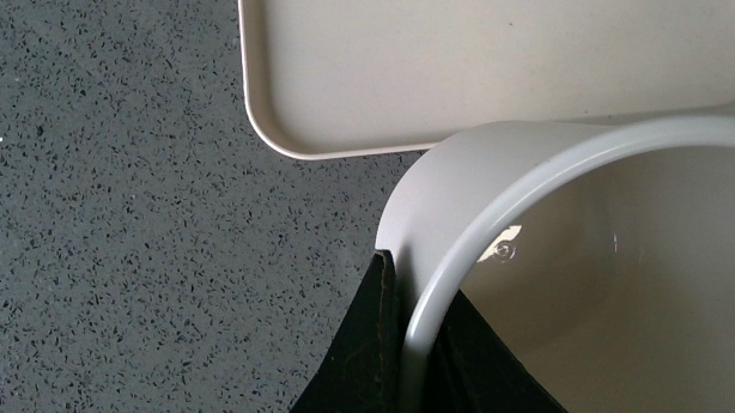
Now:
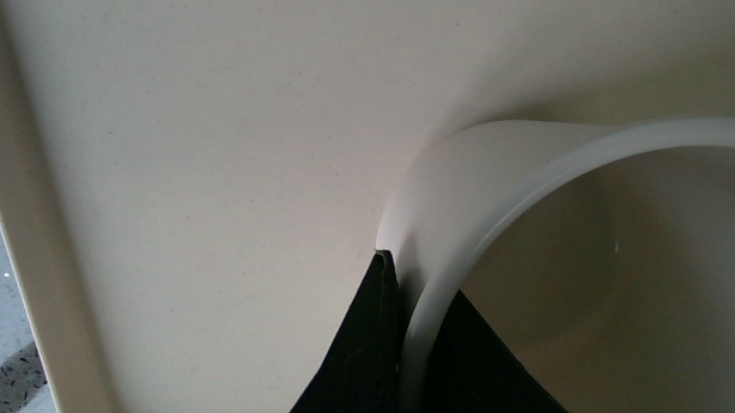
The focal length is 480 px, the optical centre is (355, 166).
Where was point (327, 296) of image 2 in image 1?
[415, 53]
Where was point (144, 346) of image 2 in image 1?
[297, 70]
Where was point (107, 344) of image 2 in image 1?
[274, 65]
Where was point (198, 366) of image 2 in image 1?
[329, 87]
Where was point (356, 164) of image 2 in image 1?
out of view
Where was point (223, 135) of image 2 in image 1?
out of view
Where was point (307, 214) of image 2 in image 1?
[408, 5]
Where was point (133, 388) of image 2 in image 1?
[285, 96]
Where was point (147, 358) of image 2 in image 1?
[298, 77]
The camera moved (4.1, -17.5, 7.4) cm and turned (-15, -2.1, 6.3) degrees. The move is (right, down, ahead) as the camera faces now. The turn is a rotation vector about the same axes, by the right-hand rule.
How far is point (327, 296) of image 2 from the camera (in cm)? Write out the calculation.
Same point in image 1: (415, 53)
Lens distortion: small
Corrected for the turn = (415, 53) rotated by (15, 2.1, -6.3) degrees = (419, -101)
Shift in y = -101 − 296 = -397 px
Pixels from centre = -101 − 166 = -267 px
Depth = (focal length × move down − pixels from centre × move ahead) / shift = (480 × (-17.5) − (-267) × 7.4) / (-397) = (-8400 − (-1975.8)) / (-397) = -6424.2 / (-397) = 16.2 cm
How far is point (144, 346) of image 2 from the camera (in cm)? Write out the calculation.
Same point in image 1: (297, 70)
Lens distortion: small
Corrected for the turn = (297, 70) rotated by (15, 2.1, -6.3) degrees = (292, -63)
Shift in y = -63 − 346 = -409 px
Pixels from centre = -63 − 166 = -229 px
Depth = (focal length × move down − pixels from centre × move ahead) / shift = (480 × (-17.5) − (-229) × 7.4) / (-409) = (-8400 − (-1694.6)) / (-409) = -6705.4 / (-409) = 16.4 cm
